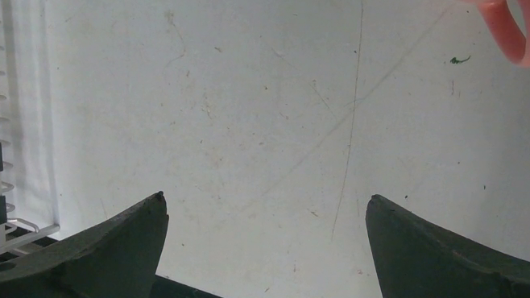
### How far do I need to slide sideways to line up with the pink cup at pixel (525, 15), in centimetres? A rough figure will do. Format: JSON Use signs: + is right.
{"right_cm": 12}

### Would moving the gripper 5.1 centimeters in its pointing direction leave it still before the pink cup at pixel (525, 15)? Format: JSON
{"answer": true}

